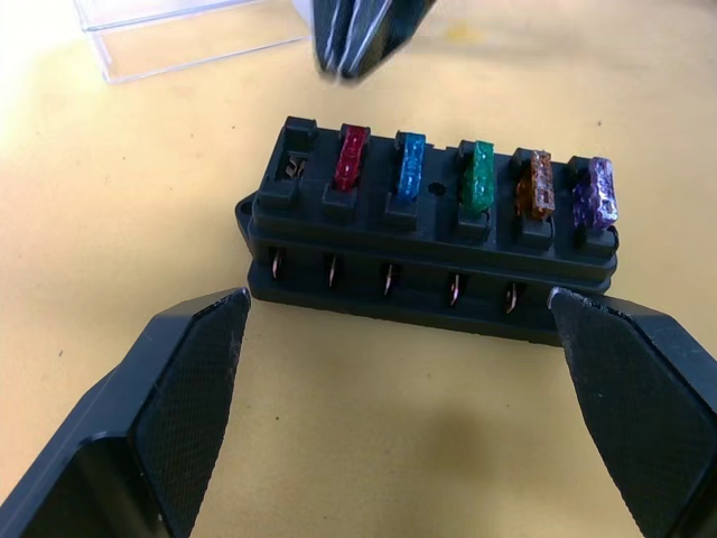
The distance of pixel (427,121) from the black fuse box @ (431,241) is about 3.3 inches.
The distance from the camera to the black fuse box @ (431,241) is 4.4 inches.
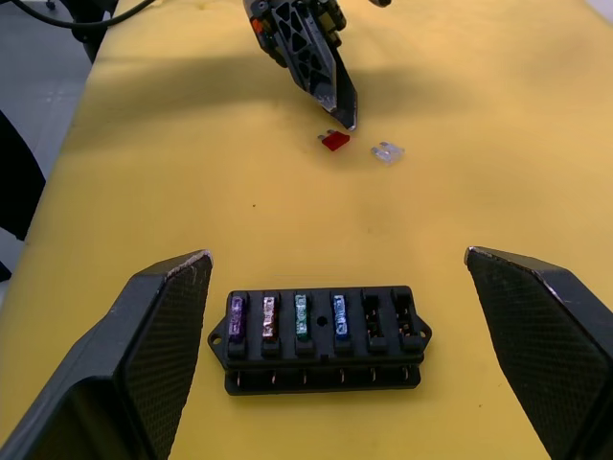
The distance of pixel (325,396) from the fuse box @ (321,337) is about 1.2 inches.
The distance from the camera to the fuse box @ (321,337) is 7.1 inches.
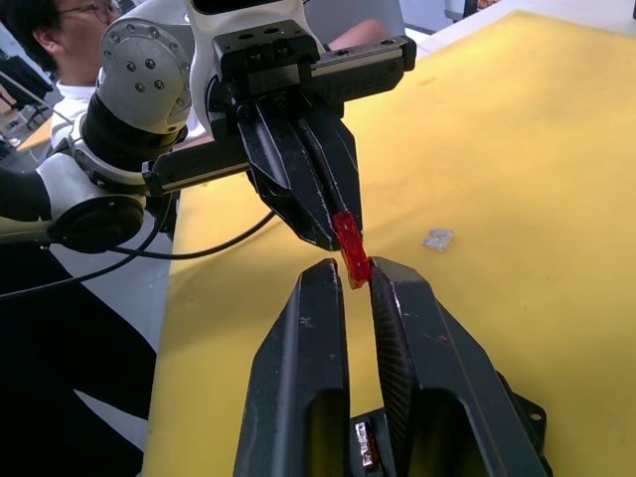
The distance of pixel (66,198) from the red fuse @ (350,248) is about 10.5 inches.
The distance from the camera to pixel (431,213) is 12.3 inches.
